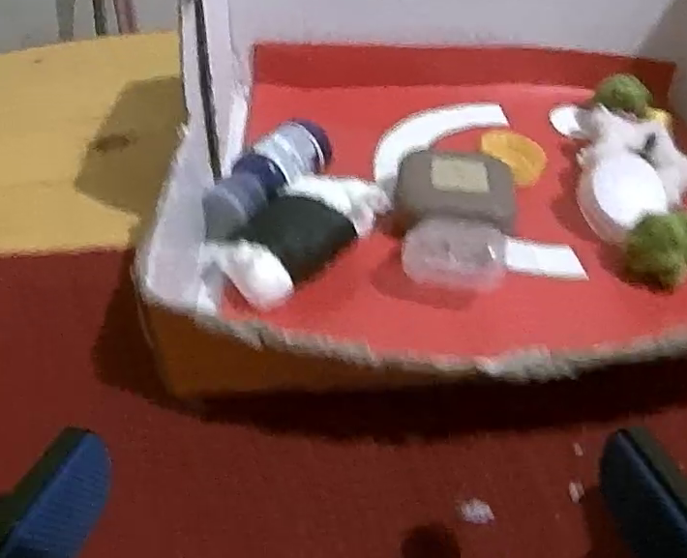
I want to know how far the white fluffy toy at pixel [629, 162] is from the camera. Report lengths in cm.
22.9 cm
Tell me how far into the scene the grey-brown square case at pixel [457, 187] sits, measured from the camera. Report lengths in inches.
8.6 in
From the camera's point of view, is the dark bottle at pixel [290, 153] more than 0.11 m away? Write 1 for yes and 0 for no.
1
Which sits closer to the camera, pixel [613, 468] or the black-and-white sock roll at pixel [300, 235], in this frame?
pixel [613, 468]
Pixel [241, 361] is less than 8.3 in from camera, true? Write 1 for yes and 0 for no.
1
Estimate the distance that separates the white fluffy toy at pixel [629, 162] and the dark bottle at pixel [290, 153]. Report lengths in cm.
14.3 cm
